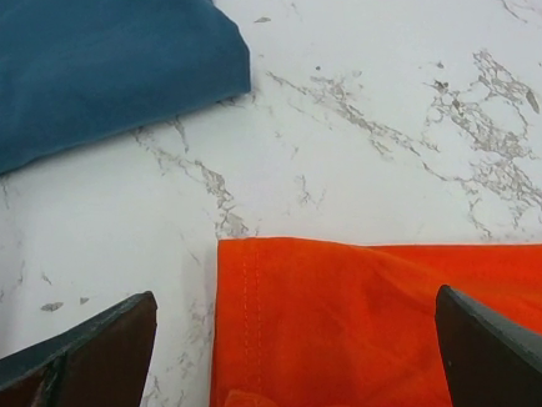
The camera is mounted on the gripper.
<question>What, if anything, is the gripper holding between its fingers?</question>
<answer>Nothing; it's open</answer>
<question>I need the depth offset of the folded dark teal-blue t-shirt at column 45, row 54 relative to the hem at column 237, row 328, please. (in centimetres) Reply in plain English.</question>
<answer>The folded dark teal-blue t-shirt at column 45, row 54 is 8.1 cm farther back.</answer>
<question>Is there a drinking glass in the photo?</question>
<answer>No, there is no drinking glass in view.</answer>
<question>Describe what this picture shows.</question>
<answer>Two dark gripper fingers are seen above a white marble-patterned surface with a bright orange-red cloth at the bottom and a dark blue cloth at the top left.</answer>
